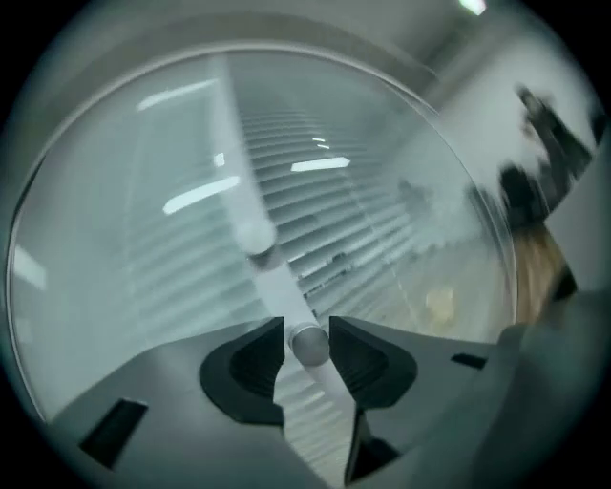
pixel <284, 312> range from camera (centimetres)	11
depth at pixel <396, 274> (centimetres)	19
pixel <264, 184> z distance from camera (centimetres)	18
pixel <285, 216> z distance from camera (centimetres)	17
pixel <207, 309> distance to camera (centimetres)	12
